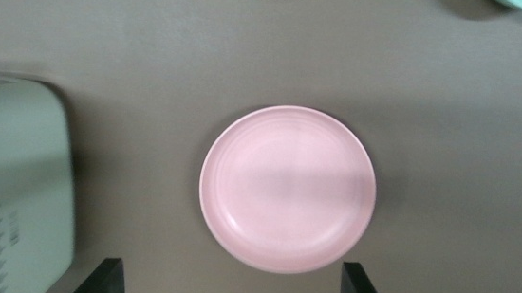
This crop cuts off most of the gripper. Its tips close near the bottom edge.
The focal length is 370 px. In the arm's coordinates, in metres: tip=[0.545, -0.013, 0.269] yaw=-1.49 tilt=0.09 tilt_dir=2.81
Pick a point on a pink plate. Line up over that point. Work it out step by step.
Pink plate: at (288, 188)
Going straight down, the gripper lands at: (256, 156)
Error right in the image ≈ 0.037 m
Error up in the image ≈ -0.040 m
Image right, in the arm's axes = (cos(yaw), sin(yaw)) = (cos(-1.49), sin(-1.49)) = (0.081, -0.997)
Image up, in the arm's axes = (-sin(yaw), cos(yaw)) = (0.997, 0.081)
Move = error right · image right + error up · image up = 0.037 · (0.081, -0.997) + (-0.040) · (0.997, 0.081) = (-0.037, -0.040) m
Target = tip + move = (0.545, -0.013) + (-0.037, -0.040) = (0.508, -0.053) m
Distance to move = √((-0.037)² + (-0.040)²) = 0.054 m
Already lined up (within 0.02 m)? 0.054 ≥ 0.02, so no
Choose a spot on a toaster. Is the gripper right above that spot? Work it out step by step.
Toaster: at (11, 188)
Going straight down, the gripper lands at: (256, 156)
Error right in the image ≈ -0.214 m
Error up in the image ≈ -0.003 m
Image right, in the arm's axes = (cos(yaw), sin(yaw)) = (cos(-1.49), sin(-1.49)) = (0.081, -0.997)
Image up, in the arm's axes = (-sin(yaw), cos(yaw)) = (0.997, 0.081)
Move = error right · image right + error up · image up = -0.214 · (0.081, -0.997) + (-0.003) · (0.997, 0.081) = (-0.020, 0.213) m
Target = tip + move = (0.545, -0.013) + (-0.020, 0.213) = (0.525, 0.200) m
Distance to move = √((-0.020)² + 0.213²) = 0.214 m
Lined up (within 0.02 m)? 0.214 ≥ 0.02, so no
